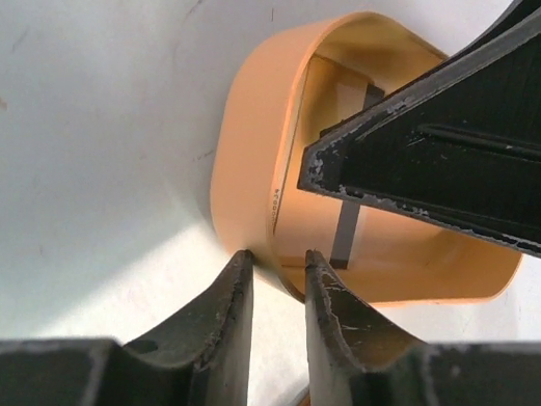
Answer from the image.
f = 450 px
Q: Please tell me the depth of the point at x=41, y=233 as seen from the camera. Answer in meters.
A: 0.134 meters
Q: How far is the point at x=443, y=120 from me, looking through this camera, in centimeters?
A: 11.7 centimeters
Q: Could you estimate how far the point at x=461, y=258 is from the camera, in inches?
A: 9.2 inches
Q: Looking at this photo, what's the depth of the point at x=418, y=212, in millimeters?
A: 121 millimeters
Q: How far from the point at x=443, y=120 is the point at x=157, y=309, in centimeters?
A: 11.3 centimeters
